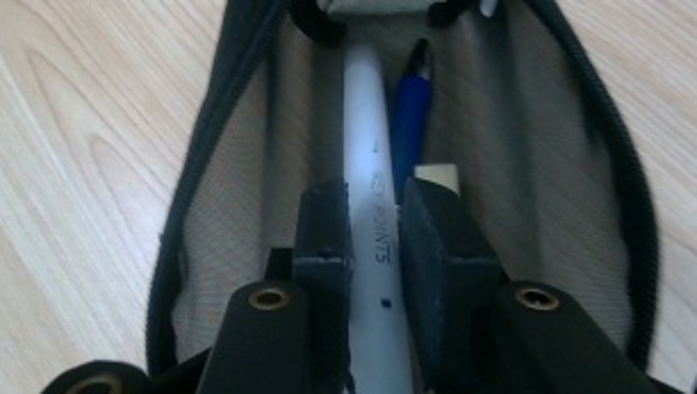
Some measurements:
Input: Depth to the white pen located at 367,133, please. (Unit: inches)
Output: Maybe 5.4 inches.
Input: What's the 3D distance the blue pen located at 411,119 to the white pen located at 367,133? (Unit: inches)
Output: 1.1 inches or so.
Input: From the camera's point of view, is pixel 33,26 or pixel 556,133 farther away?
Output: Pixel 33,26 is further.
Input: Depth to the blue pen located at 411,119, please. (Unit: inches)
Output: It's about 6.3 inches away.
Input: What's the distance from my viewpoint to pixel 454,299? (Unit: inches)
Output: The camera is 2.9 inches from pixel 454,299.
